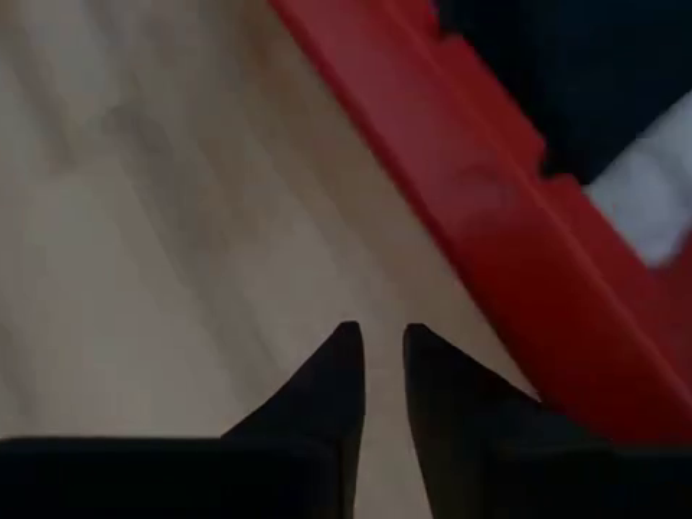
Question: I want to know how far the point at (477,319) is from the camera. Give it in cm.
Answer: It's roughly 26.7 centimetres from the lens.

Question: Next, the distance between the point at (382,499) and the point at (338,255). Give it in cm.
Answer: I'd say 13.7 centimetres.

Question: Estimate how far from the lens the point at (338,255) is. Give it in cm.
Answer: 28.2 centimetres or so.

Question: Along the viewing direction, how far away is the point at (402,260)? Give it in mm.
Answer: About 278 millimetres from the camera.

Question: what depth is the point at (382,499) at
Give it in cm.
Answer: 25.0 centimetres or so.

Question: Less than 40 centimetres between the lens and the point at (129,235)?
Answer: yes

